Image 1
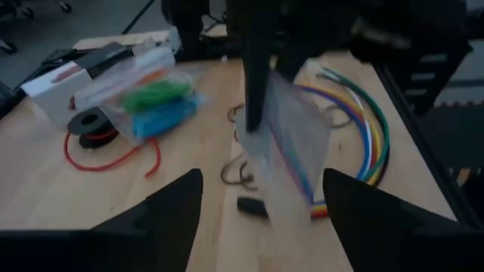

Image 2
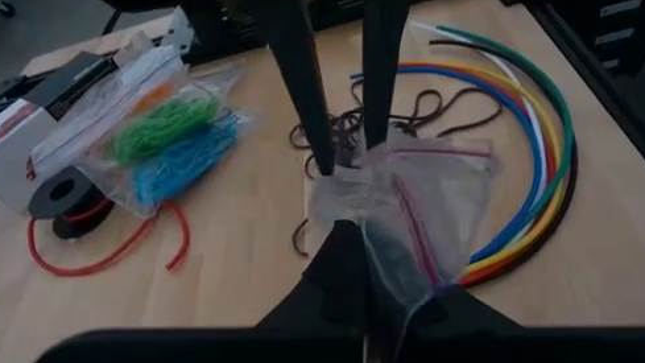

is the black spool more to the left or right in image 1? Left
